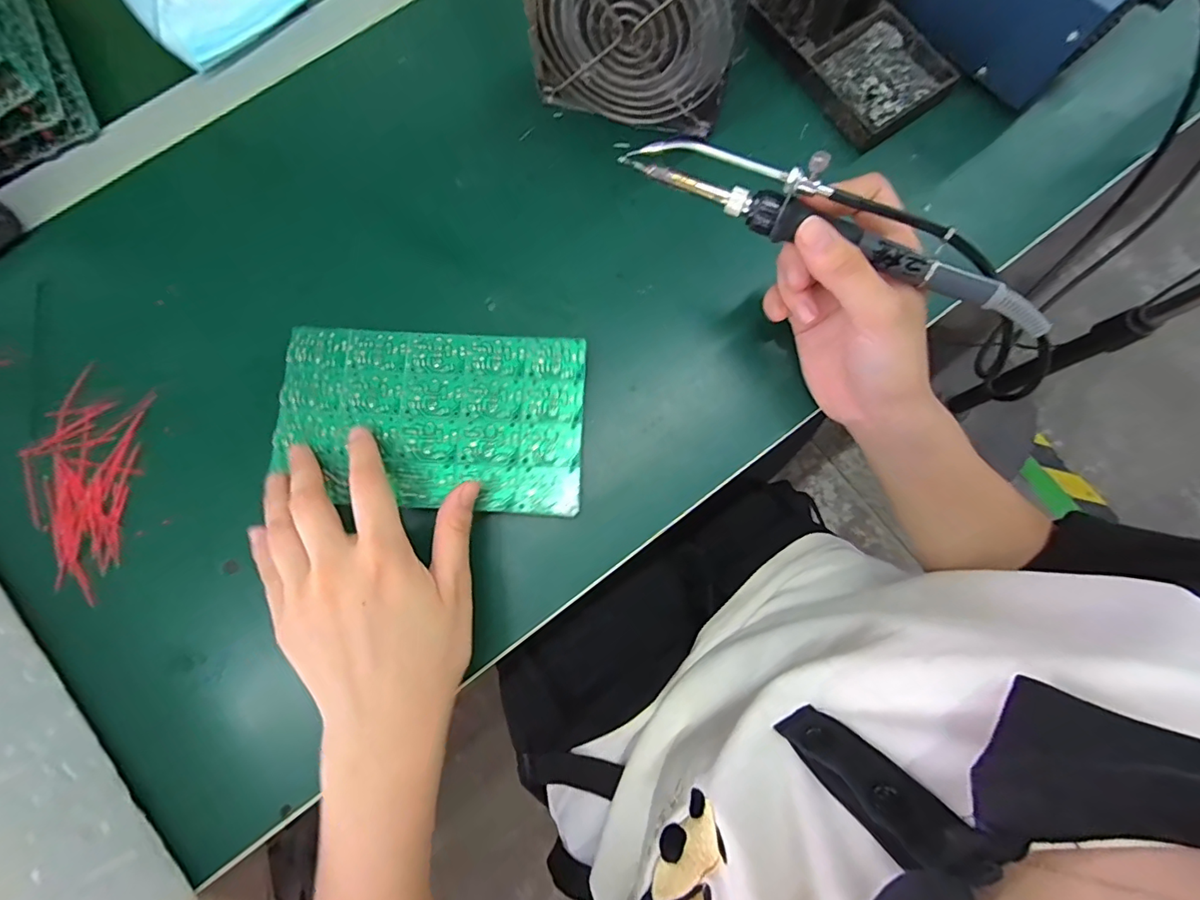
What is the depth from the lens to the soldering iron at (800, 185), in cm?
23.4
